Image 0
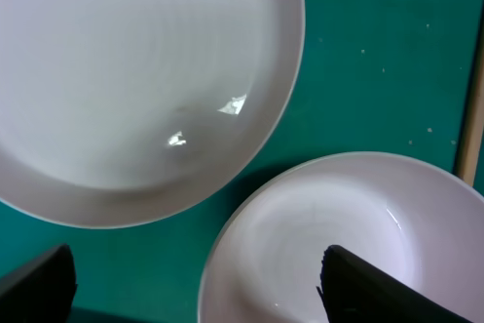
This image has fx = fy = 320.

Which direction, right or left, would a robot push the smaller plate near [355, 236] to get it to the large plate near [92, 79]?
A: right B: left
B
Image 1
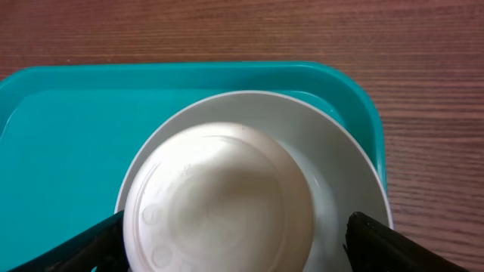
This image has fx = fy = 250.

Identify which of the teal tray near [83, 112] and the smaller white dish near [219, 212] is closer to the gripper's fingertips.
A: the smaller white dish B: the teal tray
A
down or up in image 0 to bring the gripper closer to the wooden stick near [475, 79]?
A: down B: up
B
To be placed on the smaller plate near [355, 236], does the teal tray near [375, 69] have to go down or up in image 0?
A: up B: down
B
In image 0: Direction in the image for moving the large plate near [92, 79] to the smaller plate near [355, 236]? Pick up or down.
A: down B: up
A
